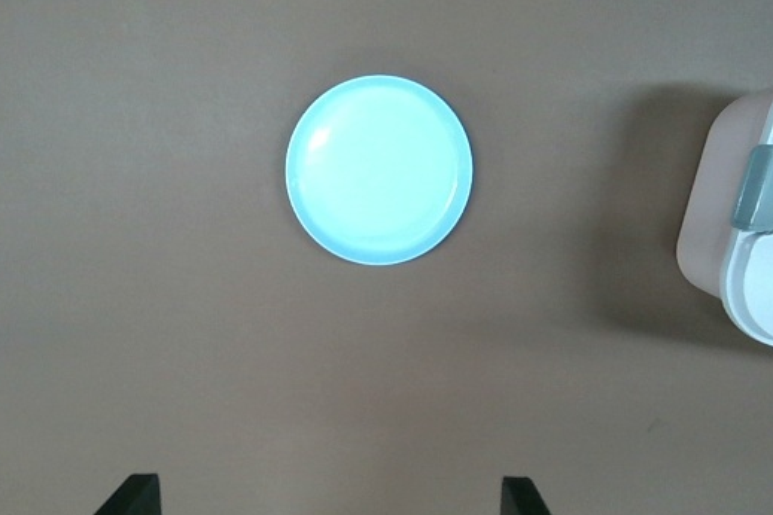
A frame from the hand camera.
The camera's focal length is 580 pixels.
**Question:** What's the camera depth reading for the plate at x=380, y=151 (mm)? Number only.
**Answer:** 579

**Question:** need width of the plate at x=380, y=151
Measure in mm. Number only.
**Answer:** 184

